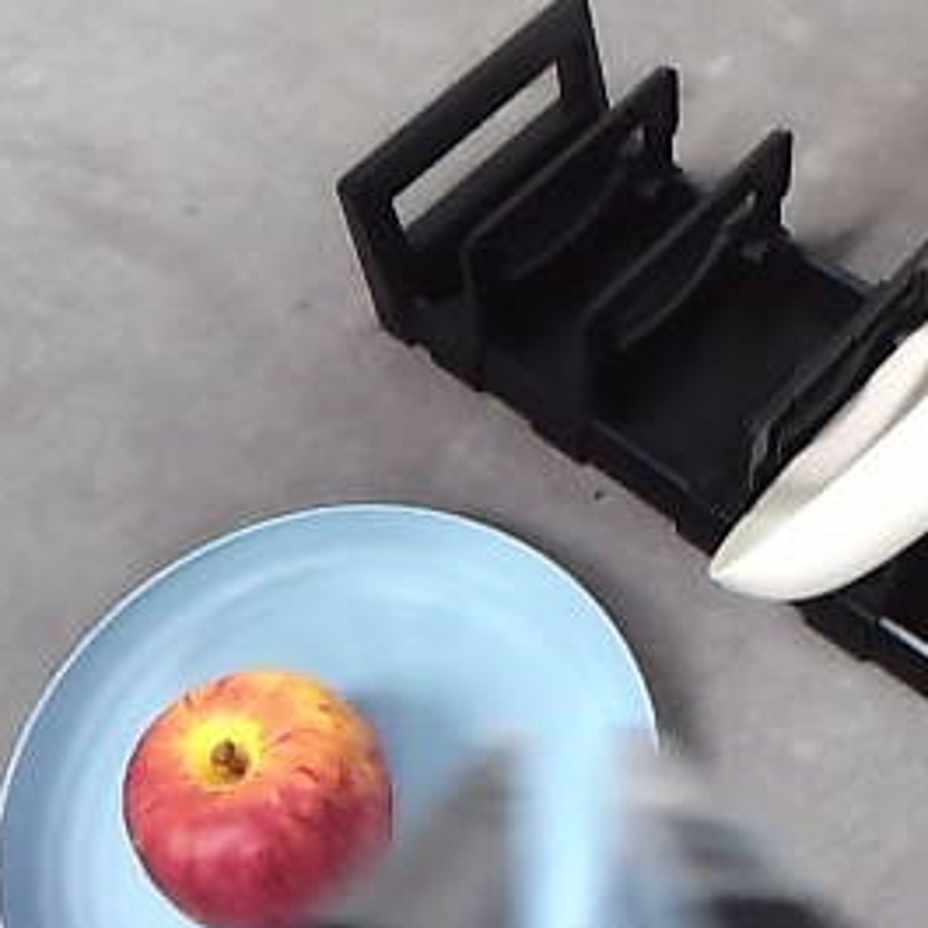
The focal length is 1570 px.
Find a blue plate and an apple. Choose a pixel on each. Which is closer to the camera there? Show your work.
Blue plate: pixel (446, 625), depth ≈ 51.3 cm
Apple: pixel (257, 800), depth ≈ 41.9 cm
Depths: 41.9 < 51.3
Answer: apple
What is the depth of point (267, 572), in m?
0.52
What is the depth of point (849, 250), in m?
0.59
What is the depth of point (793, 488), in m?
0.42
